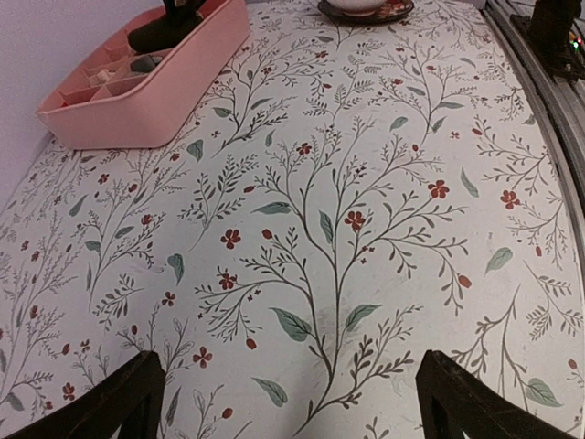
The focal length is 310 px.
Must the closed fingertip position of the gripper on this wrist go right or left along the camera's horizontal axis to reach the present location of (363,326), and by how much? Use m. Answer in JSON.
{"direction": "right", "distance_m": 0.046}

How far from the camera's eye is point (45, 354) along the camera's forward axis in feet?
0.683

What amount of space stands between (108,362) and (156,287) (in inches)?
2.97

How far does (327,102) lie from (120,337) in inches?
11.55

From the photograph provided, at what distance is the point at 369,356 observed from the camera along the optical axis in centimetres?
17.3

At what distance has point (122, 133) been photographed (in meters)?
0.306

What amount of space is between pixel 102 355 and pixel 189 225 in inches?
5.25

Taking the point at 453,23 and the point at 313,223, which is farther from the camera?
the point at 453,23

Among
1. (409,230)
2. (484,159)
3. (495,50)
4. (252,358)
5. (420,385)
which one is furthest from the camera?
(495,50)

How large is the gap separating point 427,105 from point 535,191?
13.7cm

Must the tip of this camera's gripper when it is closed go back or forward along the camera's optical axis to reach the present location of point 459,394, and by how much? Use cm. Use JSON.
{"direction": "back", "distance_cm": 2.8}

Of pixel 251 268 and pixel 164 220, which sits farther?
pixel 164 220

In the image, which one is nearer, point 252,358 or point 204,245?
point 252,358

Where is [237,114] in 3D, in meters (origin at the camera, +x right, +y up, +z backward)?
(-0.058, 0.110, -0.328)

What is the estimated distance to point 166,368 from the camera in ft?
0.624

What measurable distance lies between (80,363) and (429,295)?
0.904ft

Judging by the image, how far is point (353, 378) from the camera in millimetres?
168

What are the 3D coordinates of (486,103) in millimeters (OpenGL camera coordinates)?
(209, 118, -272)

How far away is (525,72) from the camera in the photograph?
29.5 centimetres

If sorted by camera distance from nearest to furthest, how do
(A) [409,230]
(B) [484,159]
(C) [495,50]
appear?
(A) [409,230] → (B) [484,159] → (C) [495,50]

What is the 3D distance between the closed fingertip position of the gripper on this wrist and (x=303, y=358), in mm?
95

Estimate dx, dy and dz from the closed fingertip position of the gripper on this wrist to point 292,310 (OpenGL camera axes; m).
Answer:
(0.002, -0.011, -0.105)

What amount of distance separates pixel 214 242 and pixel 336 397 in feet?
0.478

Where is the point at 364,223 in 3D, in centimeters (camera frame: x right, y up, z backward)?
(5.5, -0.6, -22.5)

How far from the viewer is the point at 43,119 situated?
0.312 metres

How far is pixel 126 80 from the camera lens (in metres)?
0.313

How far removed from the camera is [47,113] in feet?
0.980
